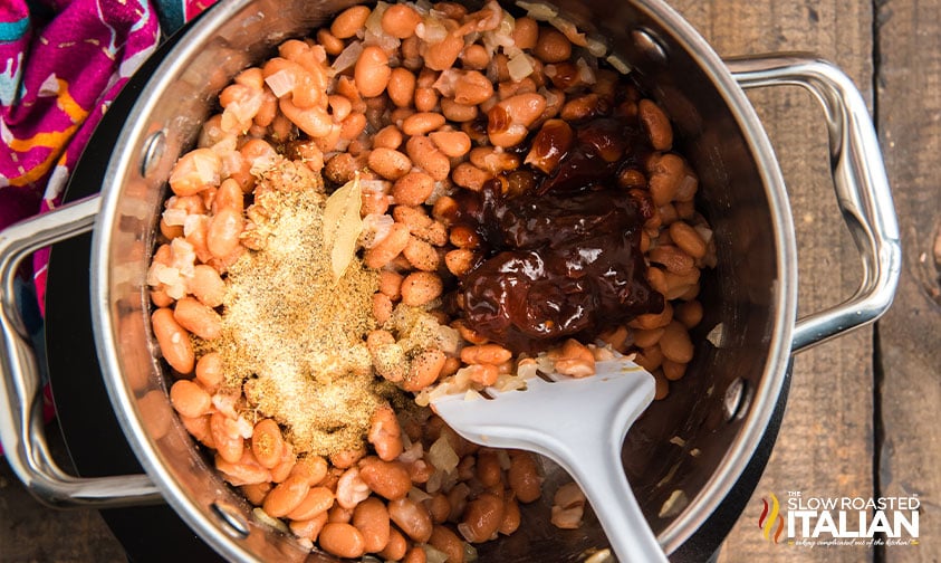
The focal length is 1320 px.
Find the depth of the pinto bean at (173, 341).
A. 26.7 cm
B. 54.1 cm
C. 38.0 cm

C.

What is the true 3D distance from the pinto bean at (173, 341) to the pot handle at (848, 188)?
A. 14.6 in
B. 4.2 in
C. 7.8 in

C.

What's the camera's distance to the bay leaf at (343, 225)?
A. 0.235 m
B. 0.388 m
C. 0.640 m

B.

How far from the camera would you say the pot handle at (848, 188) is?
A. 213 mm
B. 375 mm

B.

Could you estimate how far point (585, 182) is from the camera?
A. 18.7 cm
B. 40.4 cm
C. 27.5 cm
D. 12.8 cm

B.

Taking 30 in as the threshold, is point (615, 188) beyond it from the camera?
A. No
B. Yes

A.

